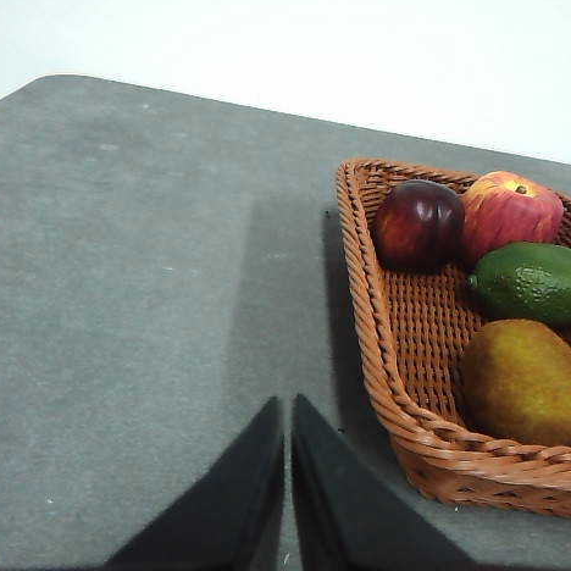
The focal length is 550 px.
<question>Verify: width of the dark purple fruit at (416, 223) > 1.1 inches? Return a boolean.</question>
<answer>true</answer>
<question>How far apart, point to point, are the brown wicker basket at (377, 339) and the dark purple fruit at (416, 223)? Answer in a sentence.</question>
<answer>Taking depth into account, the brown wicker basket and the dark purple fruit at (416, 223) are 5.8 inches apart.</answer>
<question>What distance separates the dark purple fruit at (416, 223) from the camera? Answer in a sentence.</question>
<answer>In this image, the depth of the dark purple fruit at (416, 223) is roughly 14.7 inches.</answer>
<question>How far would I have to move to get from the green avocado at (538, 282) to the red fruit at (511, 212) in a straight line? Answer in a sentence.</question>
<answer>The straight-line distance between the green avocado and the red fruit at (511, 212) is 2.5 inches.</answer>
